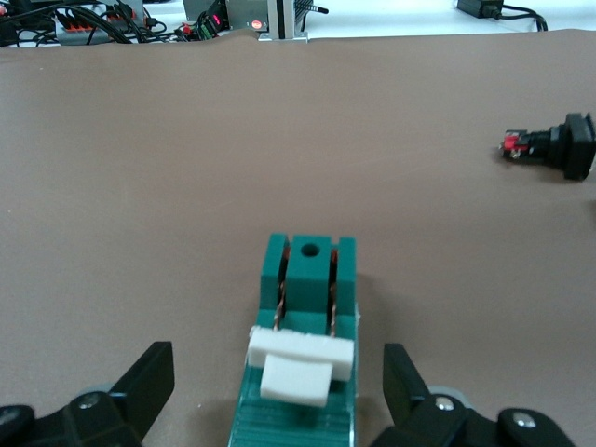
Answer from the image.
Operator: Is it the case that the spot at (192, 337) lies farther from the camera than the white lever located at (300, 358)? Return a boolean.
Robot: true
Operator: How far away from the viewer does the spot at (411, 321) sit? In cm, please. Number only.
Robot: 19.1
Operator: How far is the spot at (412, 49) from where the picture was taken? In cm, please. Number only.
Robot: 54.3
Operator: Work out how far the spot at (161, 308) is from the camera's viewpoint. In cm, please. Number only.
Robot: 20.2
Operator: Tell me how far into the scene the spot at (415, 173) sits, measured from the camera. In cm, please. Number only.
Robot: 29.4
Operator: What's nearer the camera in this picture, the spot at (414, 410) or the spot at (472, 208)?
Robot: spot at (414, 410)
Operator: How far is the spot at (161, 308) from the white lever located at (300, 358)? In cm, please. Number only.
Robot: 10.8
